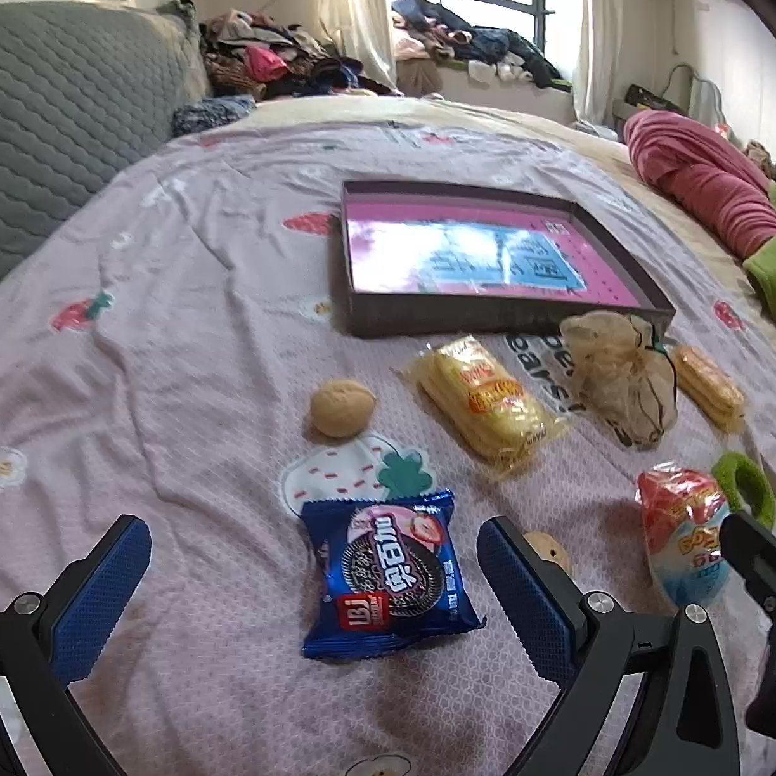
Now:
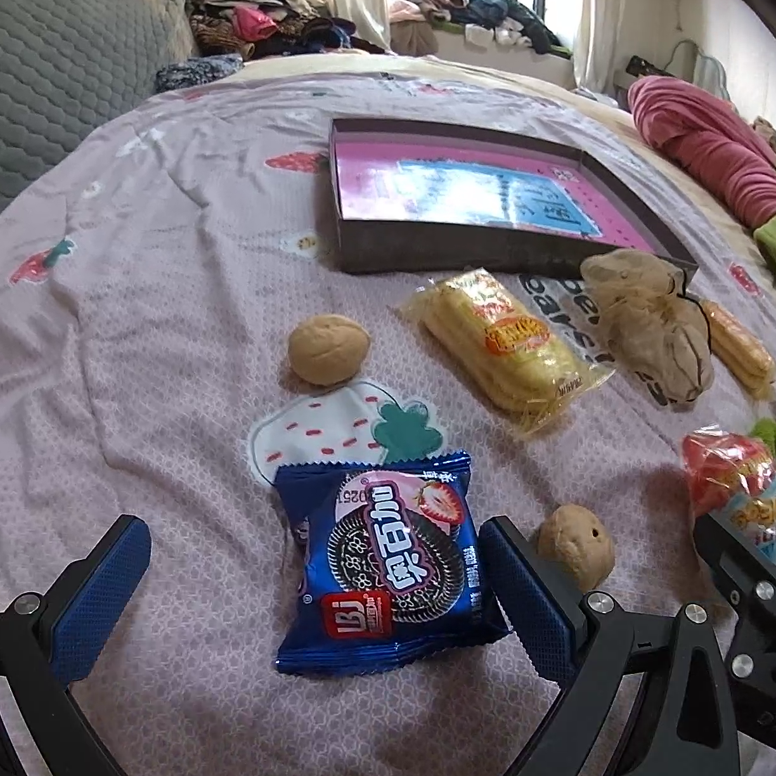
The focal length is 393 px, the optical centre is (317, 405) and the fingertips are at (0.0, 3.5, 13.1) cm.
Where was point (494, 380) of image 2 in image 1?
[476, 433]
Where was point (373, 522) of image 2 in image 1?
[376, 543]
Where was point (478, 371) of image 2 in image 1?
[463, 426]
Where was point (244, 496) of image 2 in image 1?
[276, 525]
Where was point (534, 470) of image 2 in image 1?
[506, 505]
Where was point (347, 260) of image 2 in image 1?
[357, 325]
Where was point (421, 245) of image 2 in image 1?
[421, 313]
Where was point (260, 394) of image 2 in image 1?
[288, 444]
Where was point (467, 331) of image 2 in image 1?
[455, 393]
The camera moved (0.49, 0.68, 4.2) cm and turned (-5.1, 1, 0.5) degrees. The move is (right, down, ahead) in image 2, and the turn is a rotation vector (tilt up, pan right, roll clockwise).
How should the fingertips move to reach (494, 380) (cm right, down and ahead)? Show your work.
Match in image 1: (476, 433)
Lens distortion: too large to triangulate
Estimated depth ~ 14.9 cm
Right of the camera ~ 7.3 cm
Down from the camera ~ -1.0 cm
From the fingertips = (right, down, depth) - fingertips = (7.3, -1.0, 14.9) - (0.0, 3.5, 13.1) = (7.3, -4.5, 1.8) cm
Would the fingertips close on that exact spot? no
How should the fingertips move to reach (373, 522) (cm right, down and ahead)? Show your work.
Match in image 1: (376, 543)
Lens distortion: too large to triangulate
Estimated depth ~ 11.2 cm
Right of the camera ~ 1.7 cm
Down from the camera ~ 3.5 cm
From the fingertips = (right, down, depth) - fingertips = (1.7, 3.5, 11.2) - (0.0, 3.5, 13.1) = (1.7, 0.0, -1.9) cm
Would the fingertips close on that exact spot? yes
